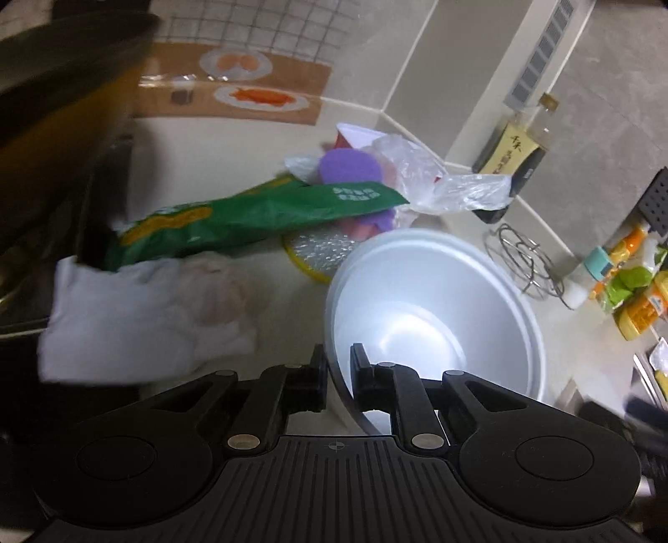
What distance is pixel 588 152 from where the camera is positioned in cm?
41.1

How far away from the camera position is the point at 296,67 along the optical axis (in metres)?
0.431

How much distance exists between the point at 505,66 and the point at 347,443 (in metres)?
0.547

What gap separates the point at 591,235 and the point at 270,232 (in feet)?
1.910

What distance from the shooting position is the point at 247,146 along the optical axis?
394mm

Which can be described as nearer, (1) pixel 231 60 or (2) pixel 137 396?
(2) pixel 137 396

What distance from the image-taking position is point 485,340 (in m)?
0.204

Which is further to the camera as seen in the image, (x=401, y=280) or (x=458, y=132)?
(x=458, y=132)

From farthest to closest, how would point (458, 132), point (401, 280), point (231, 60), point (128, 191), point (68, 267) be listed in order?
point (458, 132) → point (231, 60) → point (128, 191) → point (401, 280) → point (68, 267)

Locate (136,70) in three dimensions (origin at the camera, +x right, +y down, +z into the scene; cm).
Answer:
(-10.9, -11.4, 11.9)

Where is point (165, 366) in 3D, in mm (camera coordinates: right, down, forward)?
(-102, 54, 165)

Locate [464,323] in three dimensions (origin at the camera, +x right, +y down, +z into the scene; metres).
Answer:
(0.094, 0.034, 0.213)

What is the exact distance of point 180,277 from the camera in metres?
0.192

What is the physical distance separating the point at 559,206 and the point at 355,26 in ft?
1.659

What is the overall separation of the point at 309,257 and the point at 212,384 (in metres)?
0.198

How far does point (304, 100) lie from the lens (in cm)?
47.9

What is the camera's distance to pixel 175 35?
29.7 cm

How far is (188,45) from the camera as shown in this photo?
0.320 meters

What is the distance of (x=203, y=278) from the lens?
0.192m

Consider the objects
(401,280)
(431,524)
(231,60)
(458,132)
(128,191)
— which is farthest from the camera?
(458,132)

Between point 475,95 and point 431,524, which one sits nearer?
point 431,524

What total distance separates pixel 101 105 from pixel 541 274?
2.099 feet

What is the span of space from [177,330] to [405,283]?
154 millimetres
